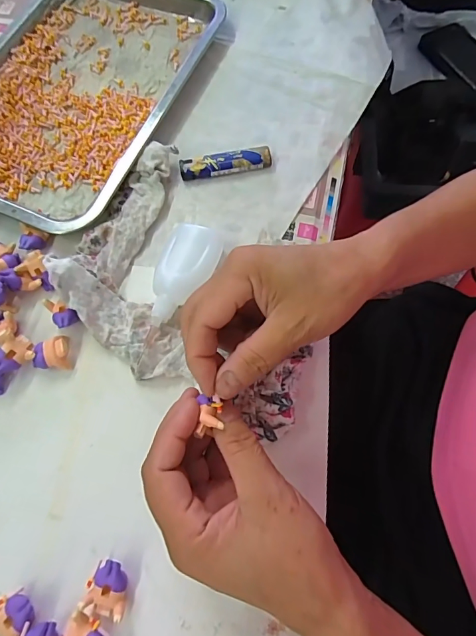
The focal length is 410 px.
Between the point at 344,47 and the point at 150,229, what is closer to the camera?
the point at 150,229

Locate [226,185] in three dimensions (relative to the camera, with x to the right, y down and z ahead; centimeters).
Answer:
(-1.1, -11.7, 35.8)

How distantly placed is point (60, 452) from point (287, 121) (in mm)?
341

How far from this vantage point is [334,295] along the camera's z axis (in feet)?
0.764

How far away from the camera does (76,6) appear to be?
437 mm

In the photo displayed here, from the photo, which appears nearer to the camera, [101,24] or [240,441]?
[240,441]

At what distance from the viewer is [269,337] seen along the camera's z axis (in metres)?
0.233

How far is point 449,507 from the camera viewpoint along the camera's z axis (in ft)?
1.019

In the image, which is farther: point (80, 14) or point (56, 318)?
point (80, 14)

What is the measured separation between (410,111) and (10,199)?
56.0 cm

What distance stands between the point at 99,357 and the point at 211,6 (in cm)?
38.0

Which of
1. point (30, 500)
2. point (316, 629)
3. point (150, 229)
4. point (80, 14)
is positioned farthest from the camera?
point (80, 14)

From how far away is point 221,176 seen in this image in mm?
359

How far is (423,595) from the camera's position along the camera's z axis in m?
0.306

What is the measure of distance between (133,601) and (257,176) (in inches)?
12.78

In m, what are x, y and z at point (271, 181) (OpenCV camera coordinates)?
(0.028, -0.121, 0.359)

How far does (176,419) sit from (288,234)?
18.4 cm

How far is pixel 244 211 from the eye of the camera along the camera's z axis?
350 millimetres

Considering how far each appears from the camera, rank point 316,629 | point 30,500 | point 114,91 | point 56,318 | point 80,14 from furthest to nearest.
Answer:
point 80,14 → point 114,91 → point 56,318 → point 30,500 → point 316,629

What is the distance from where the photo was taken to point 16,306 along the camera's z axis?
32.0cm

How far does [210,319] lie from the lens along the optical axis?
232mm

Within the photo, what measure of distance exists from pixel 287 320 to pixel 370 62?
0.321 metres

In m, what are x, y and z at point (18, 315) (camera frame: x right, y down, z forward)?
(-0.176, -0.003, 0.318)
